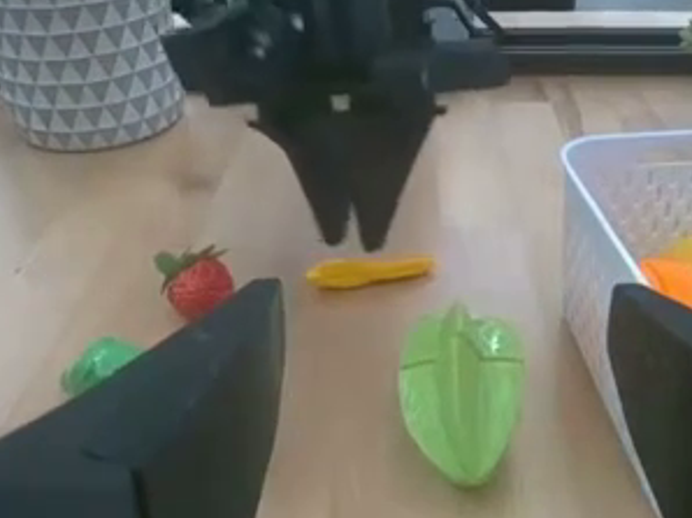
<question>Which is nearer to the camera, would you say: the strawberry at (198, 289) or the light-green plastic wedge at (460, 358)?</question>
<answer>light-green plastic wedge</answer>
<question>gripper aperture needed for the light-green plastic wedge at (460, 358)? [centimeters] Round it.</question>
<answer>5</answer>
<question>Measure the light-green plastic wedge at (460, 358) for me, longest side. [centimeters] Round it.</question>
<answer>7</answer>
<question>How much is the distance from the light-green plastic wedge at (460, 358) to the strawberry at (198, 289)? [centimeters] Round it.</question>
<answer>14</answer>
